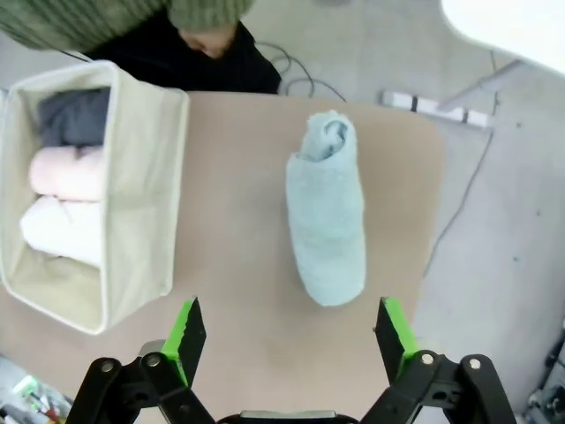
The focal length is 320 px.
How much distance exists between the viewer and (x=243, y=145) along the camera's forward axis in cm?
38.3

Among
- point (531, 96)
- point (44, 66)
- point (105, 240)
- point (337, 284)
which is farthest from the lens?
point (44, 66)

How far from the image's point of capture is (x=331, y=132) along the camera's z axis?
0.172m

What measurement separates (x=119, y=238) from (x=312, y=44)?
1234 mm

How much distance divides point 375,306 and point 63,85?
48.2 centimetres

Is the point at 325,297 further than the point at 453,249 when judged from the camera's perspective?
No

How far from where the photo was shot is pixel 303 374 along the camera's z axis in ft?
1.355

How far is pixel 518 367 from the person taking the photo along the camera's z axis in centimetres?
126.7

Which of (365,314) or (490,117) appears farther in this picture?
(490,117)

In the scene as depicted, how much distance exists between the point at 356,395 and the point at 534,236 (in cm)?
132.4

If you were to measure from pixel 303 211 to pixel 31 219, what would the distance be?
1.262 feet

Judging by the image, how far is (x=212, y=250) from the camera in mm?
405

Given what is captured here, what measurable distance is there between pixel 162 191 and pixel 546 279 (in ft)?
5.551

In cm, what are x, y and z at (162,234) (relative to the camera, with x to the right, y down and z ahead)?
(-15.2, 1.9, 37.4)

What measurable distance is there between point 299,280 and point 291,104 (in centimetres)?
21.6

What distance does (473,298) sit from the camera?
125.6 cm

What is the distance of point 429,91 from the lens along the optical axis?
1.181 metres

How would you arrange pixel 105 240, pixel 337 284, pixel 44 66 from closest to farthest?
1. pixel 105 240
2. pixel 337 284
3. pixel 44 66

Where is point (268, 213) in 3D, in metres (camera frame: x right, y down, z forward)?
(-0.022, -0.007, 0.389)

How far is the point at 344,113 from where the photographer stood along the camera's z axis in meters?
0.362

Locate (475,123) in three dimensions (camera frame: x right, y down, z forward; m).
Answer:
(0.786, -0.397, 1.135)

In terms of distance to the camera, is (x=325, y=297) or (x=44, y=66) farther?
(x=44, y=66)

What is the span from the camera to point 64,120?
1.077ft
